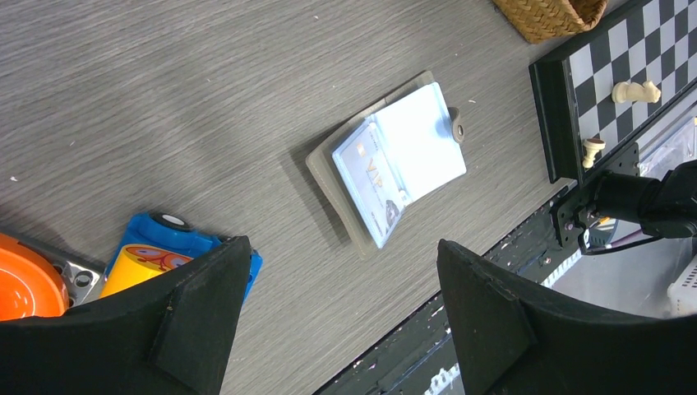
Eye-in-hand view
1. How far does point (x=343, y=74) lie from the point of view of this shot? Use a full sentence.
The distance between the lens and point (x=343, y=74) is 29.5 centimetres.
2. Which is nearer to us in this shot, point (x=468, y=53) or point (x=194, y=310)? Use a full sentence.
Of point (x=468, y=53) and point (x=194, y=310), the lower depth value goes to point (x=194, y=310).
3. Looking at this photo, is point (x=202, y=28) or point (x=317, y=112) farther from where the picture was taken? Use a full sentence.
Seen from the camera, of point (x=202, y=28) and point (x=317, y=112) the further one is point (x=317, y=112).
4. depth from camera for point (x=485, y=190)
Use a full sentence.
Looking through the camera, point (x=485, y=190) is about 40.6 centimetres away.
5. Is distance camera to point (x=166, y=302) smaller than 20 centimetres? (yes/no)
yes
